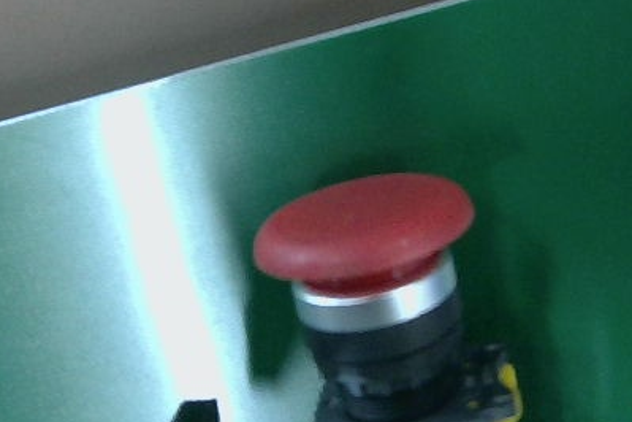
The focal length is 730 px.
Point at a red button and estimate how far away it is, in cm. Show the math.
Location: (358, 235)
Edge pixels: (256, 256), (472, 213)
Size in pixels = sqrt((472 - 256)^2 + (256 - 213)^2) = 220 px
Physical size ≈ 4.1 cm
Depth = focal length * physical size / size in pixels = 730 * 4.1 / 220 = 13.6 cm
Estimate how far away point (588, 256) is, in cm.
15.0
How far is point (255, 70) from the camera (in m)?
0.148
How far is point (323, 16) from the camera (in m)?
0.216
